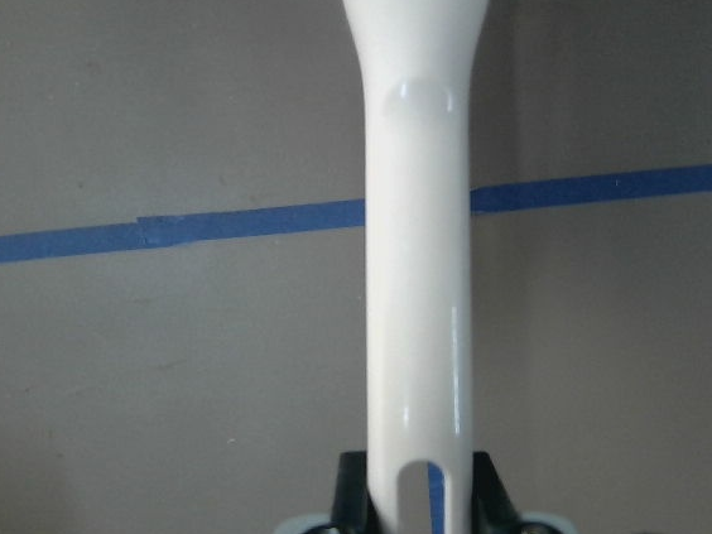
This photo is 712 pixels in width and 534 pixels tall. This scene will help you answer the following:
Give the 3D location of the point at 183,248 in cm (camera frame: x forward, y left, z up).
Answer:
(21.5, 6.3, 0.7)

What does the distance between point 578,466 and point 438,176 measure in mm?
173

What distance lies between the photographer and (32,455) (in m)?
0.238

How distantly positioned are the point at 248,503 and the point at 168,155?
0.478ft

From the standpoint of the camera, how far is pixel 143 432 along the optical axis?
0.236 metres

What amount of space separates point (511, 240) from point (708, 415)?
4.66 inches

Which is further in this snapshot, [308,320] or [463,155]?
[308,320]

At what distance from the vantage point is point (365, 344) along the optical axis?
0.227 metres

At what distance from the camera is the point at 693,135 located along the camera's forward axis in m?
0.206

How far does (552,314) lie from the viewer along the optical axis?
22.5cm

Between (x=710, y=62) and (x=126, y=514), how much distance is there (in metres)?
0.285

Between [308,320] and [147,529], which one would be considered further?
[147,529]

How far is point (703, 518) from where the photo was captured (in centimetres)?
25.5

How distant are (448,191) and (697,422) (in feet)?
0.601

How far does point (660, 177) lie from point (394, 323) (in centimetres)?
13.7

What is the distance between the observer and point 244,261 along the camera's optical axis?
216 millimetres

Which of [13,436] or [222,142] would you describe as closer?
[222,142]

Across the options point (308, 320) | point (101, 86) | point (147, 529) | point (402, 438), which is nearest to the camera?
point (402, 438)

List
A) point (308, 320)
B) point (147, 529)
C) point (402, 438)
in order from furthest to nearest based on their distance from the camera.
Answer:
point (147, 529) > point (308, 320) > point (402, 438)

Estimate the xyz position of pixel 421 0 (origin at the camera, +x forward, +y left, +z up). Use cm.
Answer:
(13.0, -1.5, 5.9)

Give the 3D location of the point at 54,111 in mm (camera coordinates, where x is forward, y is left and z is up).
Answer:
(200, 101, 52)

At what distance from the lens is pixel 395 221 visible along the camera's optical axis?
0.432 ft

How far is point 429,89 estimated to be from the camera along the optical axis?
13.2 cm
